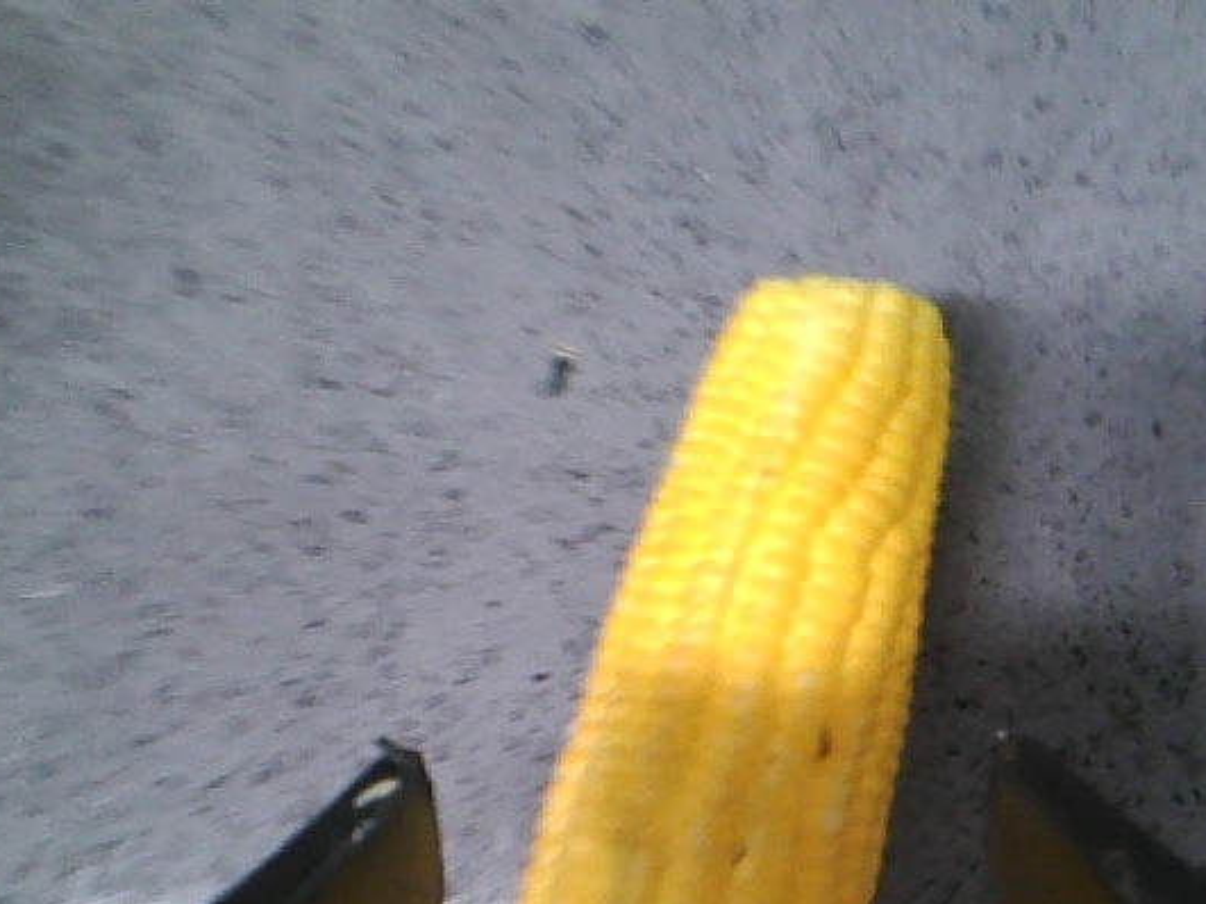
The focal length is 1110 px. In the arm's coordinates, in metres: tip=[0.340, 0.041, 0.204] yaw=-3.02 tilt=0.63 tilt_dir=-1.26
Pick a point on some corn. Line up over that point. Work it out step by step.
Corn: pixel (693, 902)
Spot straight below the gripper: (745, 821)
Gap right in the picture: about -0.007 m
Gap up in the picture: about -0.010 m
Picture right, in the arm's axes = (cos(yaw), sin(yaw)) = (cos(-3.02), sin(-3.02)) = (-0.993, -0.121)
Picture up, in the arm's axes = (-sin(yaw), cos(yaw)) = (0.121, -0.993)
Move = gap right * picture right + gap up * picture up = -0.007 * (-0.993, -0.121) + (-0.010) * (0.121, -0.993) = (0.006, 0.011) m
New position = tip + move = (0.340, 0.041) + (0.006, 0.011) = (0.346, 0.052) m
Distance to move = sqrt(0.006^2 + 0.011^2) = 0.013 m
Lined up to begin with (within 0.02 m)? 0.013 < 0.02, so yes
